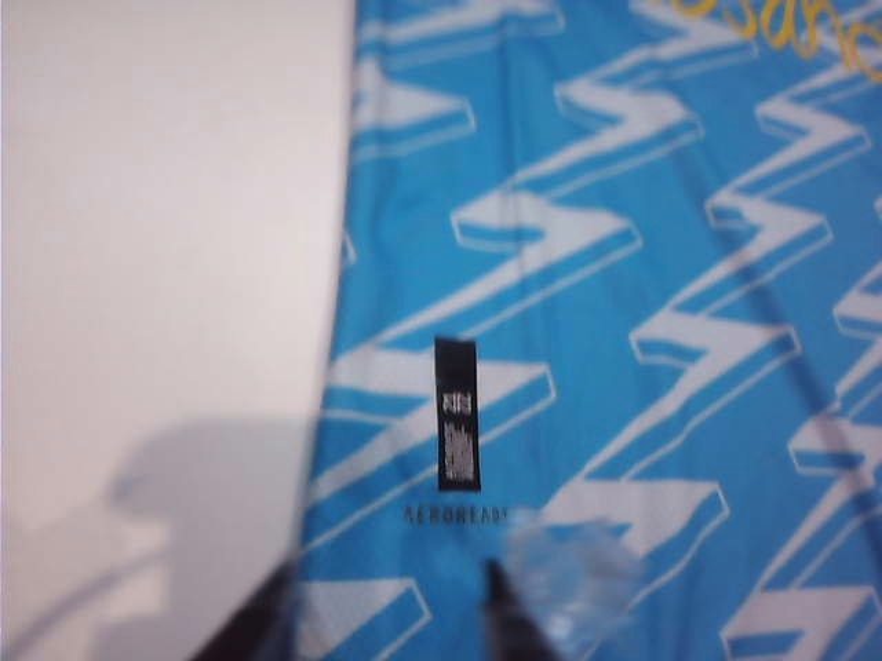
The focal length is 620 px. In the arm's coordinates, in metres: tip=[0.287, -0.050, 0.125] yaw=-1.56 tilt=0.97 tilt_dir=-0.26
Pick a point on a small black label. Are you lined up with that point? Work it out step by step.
Small black label: pixel (458, 413)
Going straight down, the gripper lands at: (288, 591)
Offset right in the image ~ 0.050 m
Offset up in the image ~ 0.057 m
Image right, in the arm's axes = (cos(yaw), sin(yaw)) = (cos(-1.56), sin(-1.56)) = (0.011, -1.000)
Image up, in the arm's axes = (-sin(yaw), cos(yaw)) = (1.000, 0.011)
Move = offset right * image right + offset up * image up = 0.050 * (0.011, -1.000) + 0.057 * (1.000, 0.011) = (0.058, -0.049) m
New position = tip + move = (0.287, -0.050) + (0.058, -0.049) = (0.345, -0.099) m
Distance to move = sqrt(0.058**2 + (-0.049)**2) = 0.076 m
Lined up (within 0.02 m)? 0.076 >= 0.02, so no
